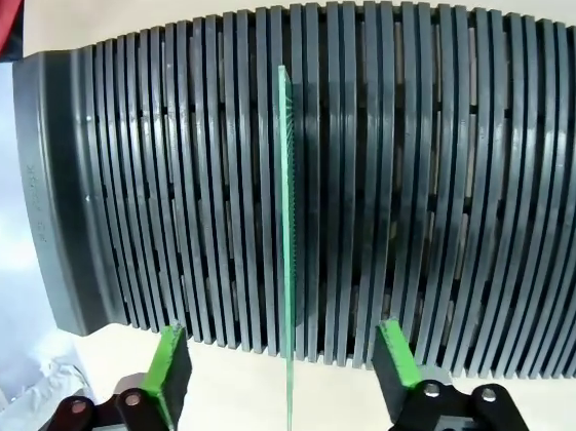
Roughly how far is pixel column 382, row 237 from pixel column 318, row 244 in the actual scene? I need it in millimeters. 30 millimeters
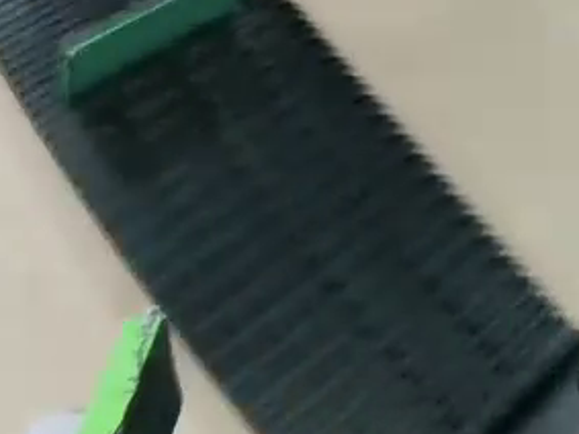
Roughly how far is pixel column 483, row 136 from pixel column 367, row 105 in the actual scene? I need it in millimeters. 86 millimeters
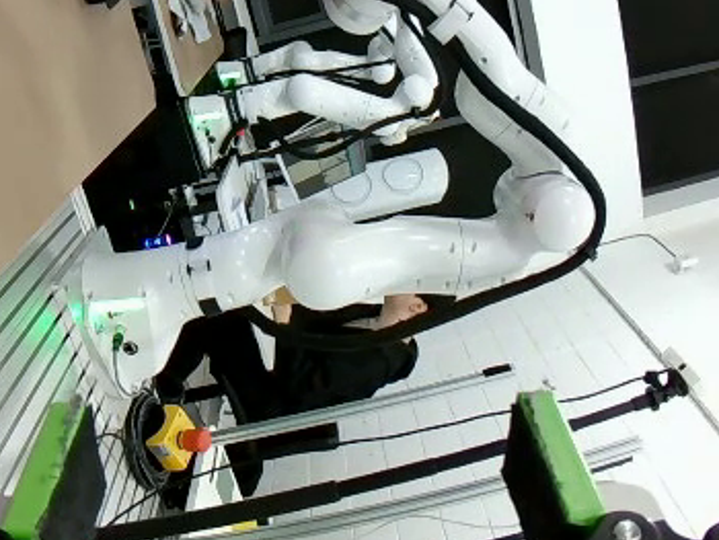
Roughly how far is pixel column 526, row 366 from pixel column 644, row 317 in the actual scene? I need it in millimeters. 820 millimeters
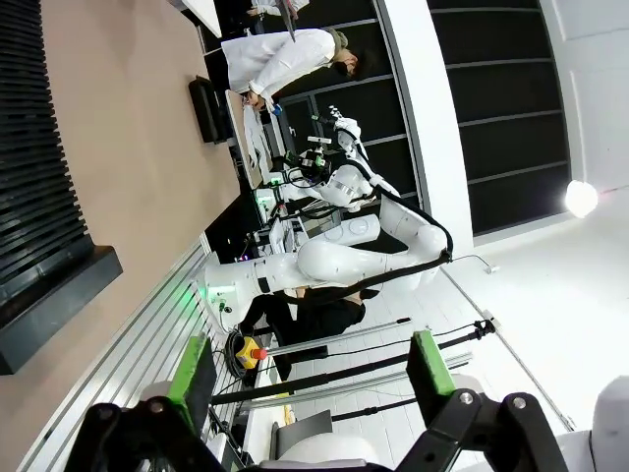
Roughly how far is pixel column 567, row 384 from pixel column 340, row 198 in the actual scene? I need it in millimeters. 2881 millimeters
